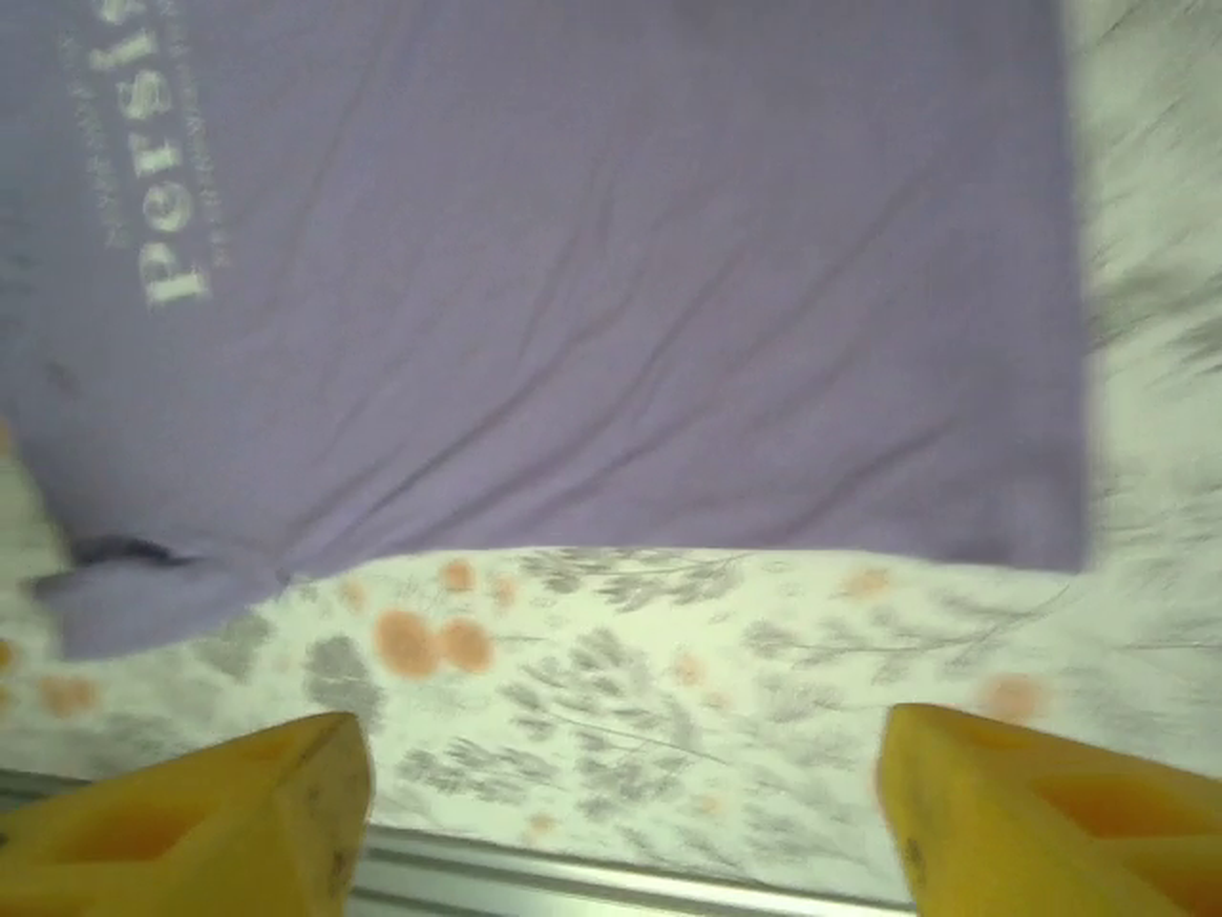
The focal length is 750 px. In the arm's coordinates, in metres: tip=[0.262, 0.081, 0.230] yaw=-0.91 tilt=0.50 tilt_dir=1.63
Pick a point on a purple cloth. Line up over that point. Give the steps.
Purple cloth: pixel (375, 277)
Where the gripper would land: (847, 462)
Error right in the image ~ -0.224 m
Error up in the image ~ 0.080 m
Image right, in the arm's axes = (cos(yaw), sin(yaw)) = (cos(-0.91), sin(-0.91)) = (0.614, -0.790)
Image up, in the arm's axes = (-sin(yaw), cos(yaw)) = (0.790, 0.614)
Move = error right * image right + error up * image up = -0.224 * (0.614, -0.790) + 0.080 * (0.790, 0.614) = (-0.074, 0.226) m
New position = tip + move = (0.262, 0.081) + (-0.074, 0.226) = (0.188, 0.307) m
Distance to move = sqrt((-0.074)**2 + 0.226**2) = 0.238 m
Lined up before moving (within 0.02 m)? 0.238 >= 0.02, so no
